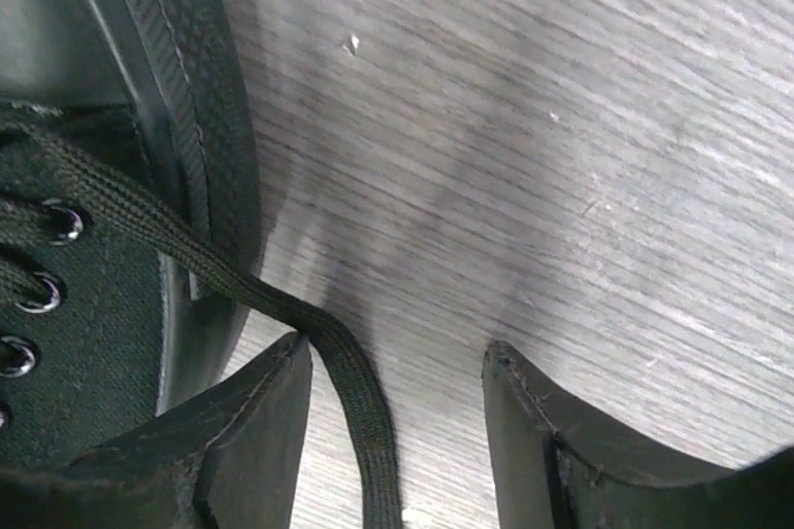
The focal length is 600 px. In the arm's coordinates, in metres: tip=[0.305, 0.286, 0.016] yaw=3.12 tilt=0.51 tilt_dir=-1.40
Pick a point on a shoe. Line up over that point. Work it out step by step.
Shoe: at (38, 207)
Spot straight below the gripper: (395, 345)
Offset right in the image: about -0.055 m
Offset up in the image: about 0.046 m
Image right, in the arm's axes = (cos(yaw), sin(yaw)) = (cos(3.12), sin(3.12)) = (-1.000, 0.022)
Image up, in the arm's axes = (-sin(yaw), cos(yaw)) = (-0.022, -1.000)
Move = offset right * image right + offset up * image up = -0.055 * (-1.000, 0.022) + 0.046 * (-0.022, -1.000) = (0.054, -0.047) m
Goal = tip + move = (0.305, 0.286) + (0.054, -0.047) = (0.359, 0.239) m
Length of the move = sqrt(0.054^2 + (-0.047)^2) = 0.072 m
Lined up before moving (within 0.02 m)? 0.072 >= 0.02, so no
